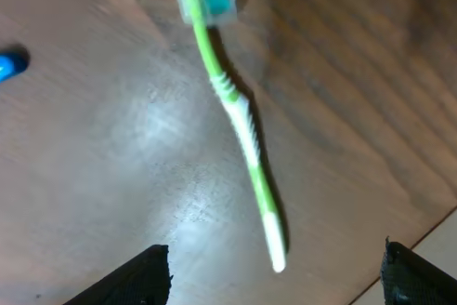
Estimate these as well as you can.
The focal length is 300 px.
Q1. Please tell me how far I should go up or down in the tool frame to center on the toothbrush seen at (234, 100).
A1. It's 2.9 cm up.

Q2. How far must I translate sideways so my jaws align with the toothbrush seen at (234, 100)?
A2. 1.6 cm left, roughly.

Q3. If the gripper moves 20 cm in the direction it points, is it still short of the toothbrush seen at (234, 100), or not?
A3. no

